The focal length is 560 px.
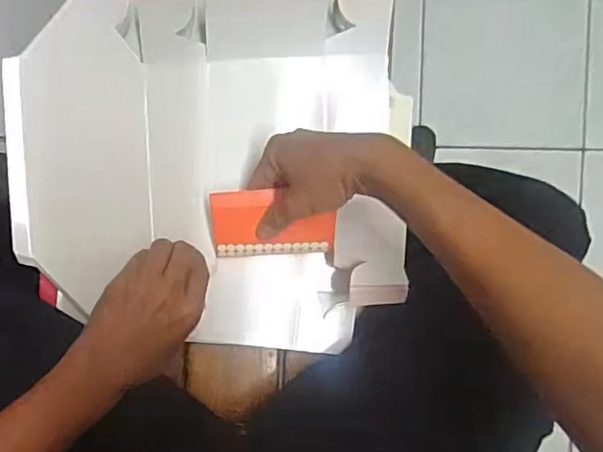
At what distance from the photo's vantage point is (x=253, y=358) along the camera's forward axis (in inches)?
21.90

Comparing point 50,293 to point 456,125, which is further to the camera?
point 456,125

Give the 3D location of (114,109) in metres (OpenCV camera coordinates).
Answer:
(-0.172, -0.103, 0.501)

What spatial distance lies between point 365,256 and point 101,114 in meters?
0.269

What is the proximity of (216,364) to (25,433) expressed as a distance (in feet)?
0.748

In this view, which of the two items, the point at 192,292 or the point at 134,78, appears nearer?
the point at 192,292

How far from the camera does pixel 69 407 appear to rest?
0.370 meters

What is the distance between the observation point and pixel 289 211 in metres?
0.471

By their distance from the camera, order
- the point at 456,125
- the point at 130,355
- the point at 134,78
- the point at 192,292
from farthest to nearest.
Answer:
the point at 456,125 → the point at 134,78 → the point at 192,292 → the point at 130,355

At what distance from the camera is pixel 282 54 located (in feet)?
1.761

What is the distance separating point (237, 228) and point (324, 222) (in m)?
0.078

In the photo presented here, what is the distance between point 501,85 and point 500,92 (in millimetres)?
12

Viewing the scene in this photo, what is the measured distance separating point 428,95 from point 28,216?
963 mm

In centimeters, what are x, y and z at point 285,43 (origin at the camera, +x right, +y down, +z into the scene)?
(-2.0, -16.2, 53.5)

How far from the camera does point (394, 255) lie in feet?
1.675

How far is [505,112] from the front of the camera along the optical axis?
46.84 inches

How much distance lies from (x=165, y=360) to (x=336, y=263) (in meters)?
0.185

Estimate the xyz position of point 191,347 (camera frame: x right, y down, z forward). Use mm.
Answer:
(-115, 126, 548)

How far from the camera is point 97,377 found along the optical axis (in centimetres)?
38.9

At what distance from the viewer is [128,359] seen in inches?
15.84

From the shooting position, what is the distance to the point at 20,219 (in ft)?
1.504

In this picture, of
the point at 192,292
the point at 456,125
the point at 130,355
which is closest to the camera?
the point at 130,355

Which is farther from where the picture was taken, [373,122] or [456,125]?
[456,125]
